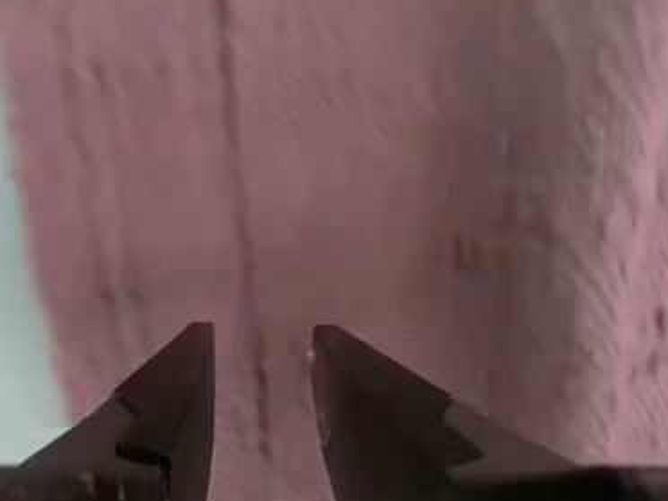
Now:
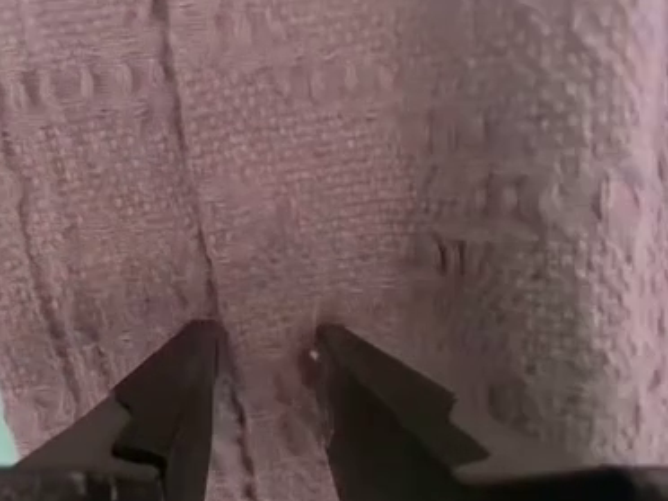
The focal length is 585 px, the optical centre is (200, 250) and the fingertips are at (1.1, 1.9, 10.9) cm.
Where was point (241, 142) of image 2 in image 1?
[287, 139]
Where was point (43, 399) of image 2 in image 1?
[92, 355]
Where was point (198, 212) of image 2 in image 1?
[242, 199]
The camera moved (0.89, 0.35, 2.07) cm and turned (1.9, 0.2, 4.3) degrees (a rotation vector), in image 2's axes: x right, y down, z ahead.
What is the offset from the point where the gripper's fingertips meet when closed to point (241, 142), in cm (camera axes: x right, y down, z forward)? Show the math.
Same point in image 1: (287, 139)
Lens distortion: small
Without the rotation = (287, 139) rotated by (-1.9, -0.2, -4.3) degrees = (277, 153)
Parallax in x = 277 - 241 = 36 px
Pixels from centre = 277 - 200 = 77 px
Depth = (focal length * move right - pixels from centre * move ahead) / parallax = (585 * 0.89 - 77 * 2.07) / 36 = (520.65 - 159.39) / 36 = 361.26 / 36 = 10.0 cm
Right of the camera = (x - centre x) * depth / focal length = (241 - 200) * 10.0 / 585 = 0.7 cm
Down from the camera = (y - centre y) * depth / focal length = (142 - 250) * 10.0 / 585 = -1.8 cm
From the fingertips = (right, down, depth) - fingertips = (0.7, -1.8, 10.0) - (1.1, 1.9, 10.9) = (-0.4, -3.7, -0.9) cm
Would the fingertips close on that exact spot? no
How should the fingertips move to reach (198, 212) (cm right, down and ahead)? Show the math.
Same point in image 1: (242, 199)
Lens distortion: small
Without the rotation = (242, 199) rotated by (-1.9, -0.2, -4.3) degrees = (237, 216)
Parallax in x = 237 - 198 = 39 px
Pixels from centre = 237 - 200 = 37 px
Depth = (focal length * move right - pixels from centre * move ahead) / parallax = (585 * 0.89 - 37 * 2.07) / 39 = (520.65 - 76.59) / 39 = 444.06 / 39 = 11.4 cm
Right of the camera = (x - centre x) * depth / focal length = (198 - 200) * 11.4 / 585 = 0.0 cm
Down from the camera = (y - centre y) * depth / focal length = (212 - 250) * 11.4 / 585 = -0.7 cm
From the fingertips = (right, down, depth) - fingertips = (0.0, -0.7, 11.4) - (1.1, 1.9, 10.9) = (-1.1, -2.6, 0.5) cm
Would the fingertips close on that exact spot? no
